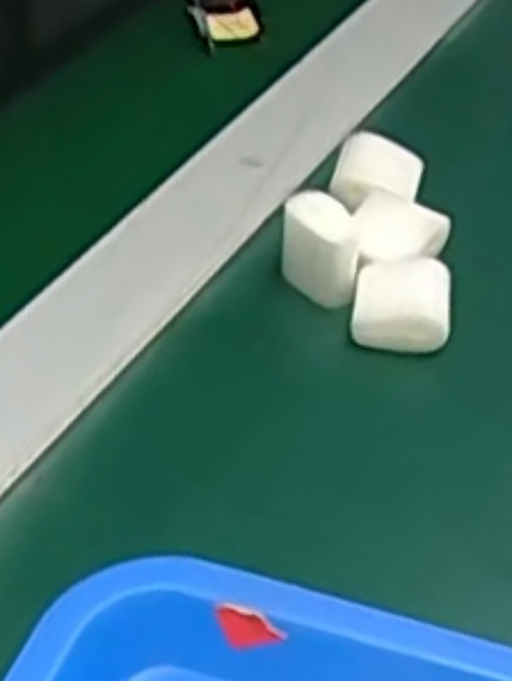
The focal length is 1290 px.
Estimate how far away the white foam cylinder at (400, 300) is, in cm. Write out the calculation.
Edges: (351, 309), (451, 309)
Actual size ~ 3.8 cm
Size in the image = 451 - 351 = 100 px
Distance = focal length * actual size / size in the image = 1290 * 3.8 / 100 = 49.0 cm
